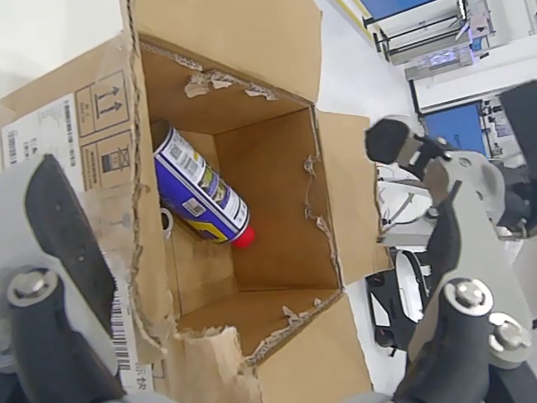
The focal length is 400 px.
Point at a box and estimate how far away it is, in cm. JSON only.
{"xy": [300, 166], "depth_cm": 50.0}
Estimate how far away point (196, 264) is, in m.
0.491
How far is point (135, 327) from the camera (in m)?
0.233
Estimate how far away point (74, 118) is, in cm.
26.7
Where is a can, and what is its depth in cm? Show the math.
Pixel: (193, 190)
Endpoints: (172, 211), (214, 169)
Apparent size = sqrt((214 - 172)**2 + (211 - 169)**2) = 59 px
Physical size ~ 6.4 cm
Distance from the camera = focal length * physical size / apparent size = 400 * 6.4 / 59 = 43.4 cm
